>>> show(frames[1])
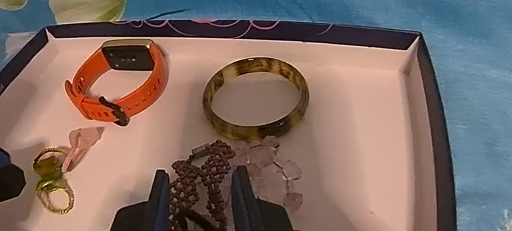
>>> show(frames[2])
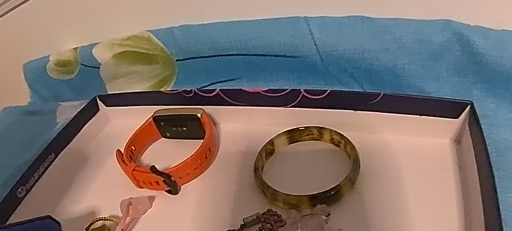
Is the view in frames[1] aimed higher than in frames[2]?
no

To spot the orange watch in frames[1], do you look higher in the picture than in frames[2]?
yes

